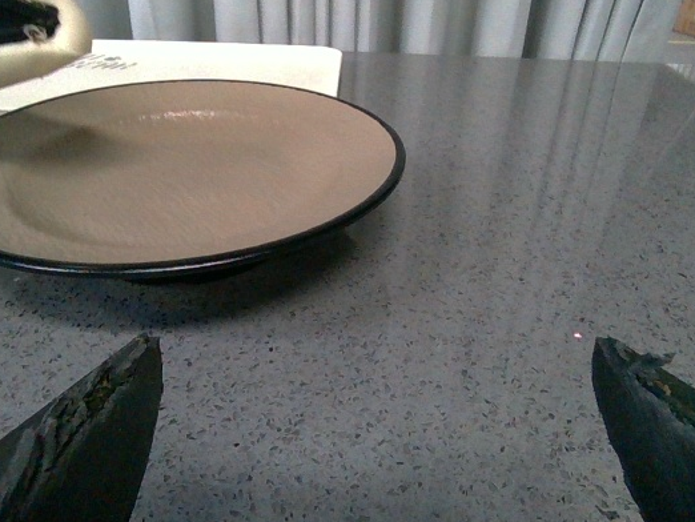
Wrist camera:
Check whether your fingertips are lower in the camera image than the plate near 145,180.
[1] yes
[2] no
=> [1] yes
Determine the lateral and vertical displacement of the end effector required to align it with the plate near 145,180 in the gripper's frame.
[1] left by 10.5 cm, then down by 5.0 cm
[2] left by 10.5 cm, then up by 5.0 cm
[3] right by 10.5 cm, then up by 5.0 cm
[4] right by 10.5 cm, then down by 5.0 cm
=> [1] left by 10.5 cm, then down by 5.0 cm
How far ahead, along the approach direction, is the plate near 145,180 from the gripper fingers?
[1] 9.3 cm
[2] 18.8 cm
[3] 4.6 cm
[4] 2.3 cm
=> [2] 18.8 cm
